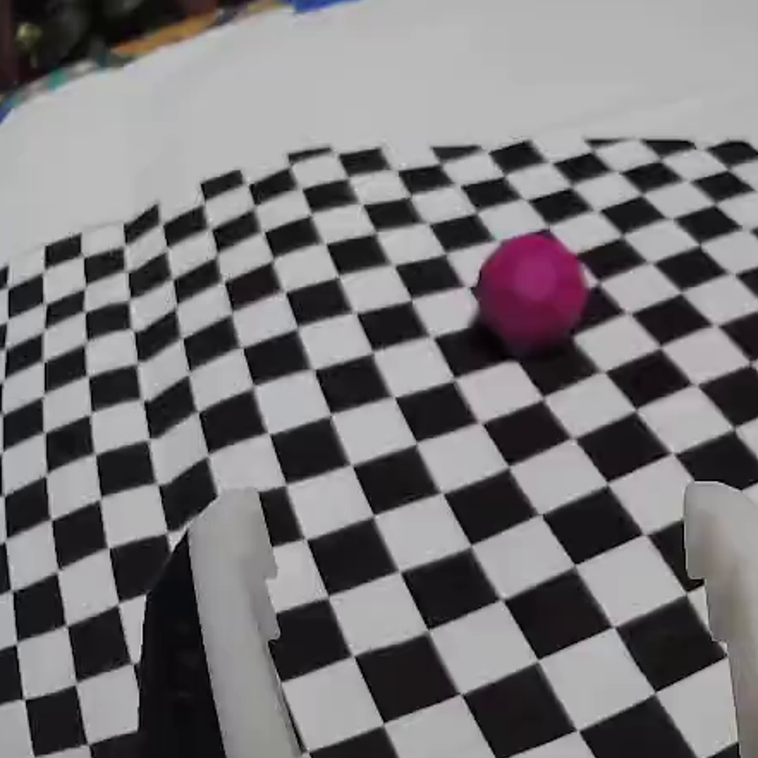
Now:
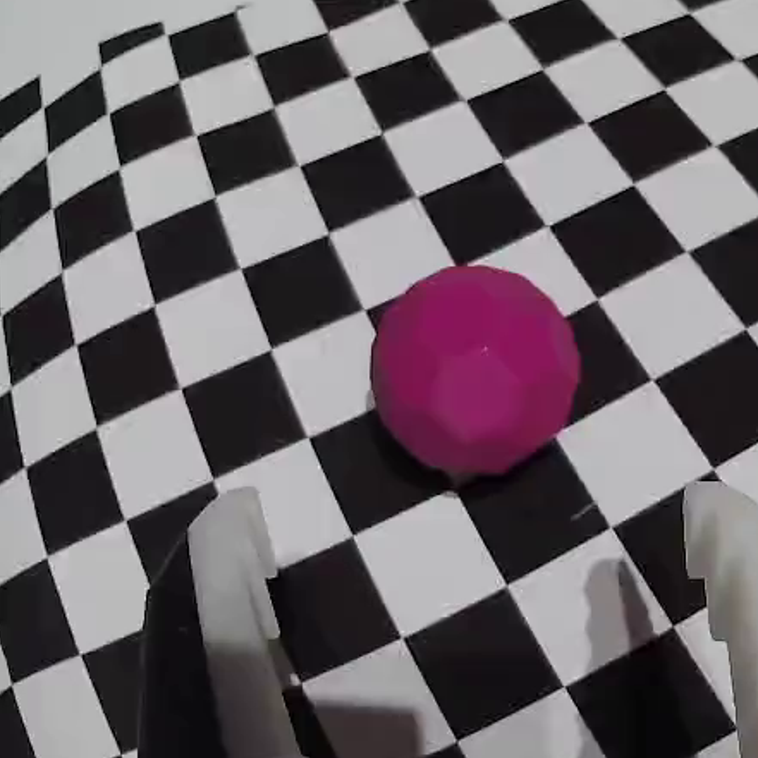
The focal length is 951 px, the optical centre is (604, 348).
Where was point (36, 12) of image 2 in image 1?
[227, 136]
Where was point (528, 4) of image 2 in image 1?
[564, 155]
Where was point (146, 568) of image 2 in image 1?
[325, 392]
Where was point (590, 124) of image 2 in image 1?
[599, 211]
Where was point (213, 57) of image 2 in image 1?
[369, 168]
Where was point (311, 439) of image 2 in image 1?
[434, 338]
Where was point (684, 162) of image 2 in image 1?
[652, 227]
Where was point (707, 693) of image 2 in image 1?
[656, 443]
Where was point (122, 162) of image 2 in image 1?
[313, 213]
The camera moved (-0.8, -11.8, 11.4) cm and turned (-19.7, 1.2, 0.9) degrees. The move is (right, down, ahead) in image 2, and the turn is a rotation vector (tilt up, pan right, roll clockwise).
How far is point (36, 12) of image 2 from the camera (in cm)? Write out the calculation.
Same point in image 1: (227, 136)
Lens distortion: too large to triangulate
Depth by eye: about 22.3 cm
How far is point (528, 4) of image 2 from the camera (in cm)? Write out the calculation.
Same point in image 1: (564, 155)
Lens distortion: too large to triangulate
Depth by eye: about 21.8 cm
